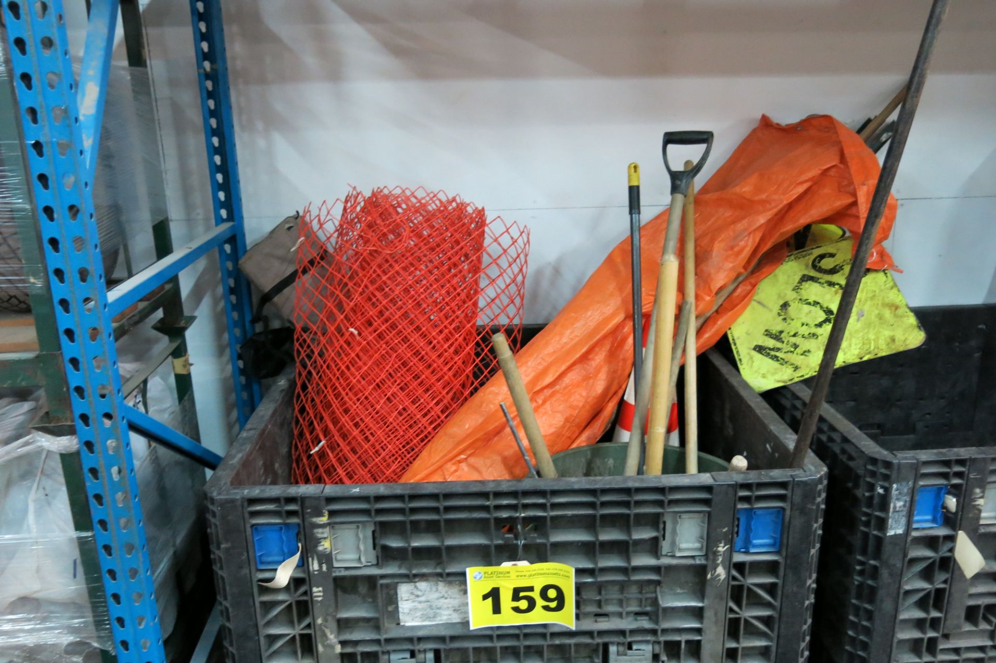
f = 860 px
Which sits closer to the camera, the shovel with black d-handle or the orange and white traffic cone, in this frame?
shovel with black d-handle
Please work out how wide the orange plastic safety fence roll is. Answer in feet. Just the number.
1.8
What is the depth value of the orange plastic safety fence roll in feet? Just the number.
6.9
Based on this photo, what's the distance between the black plastic collapsible bin located at column 595, row 527 and the yellow auction tag located at column 521, row 595 in feet? Just the number.
0.7
I'd like the distance from the camera to the green bucket. Answer in feet. Just the number.
6.7
Along whichever side is longest, how long is the yellow auction tag in feet? Just the number.
0.7
How long is the black plastic collapsible bin located at column 595, row 527 in actual size in feet? Just the number.
3.8
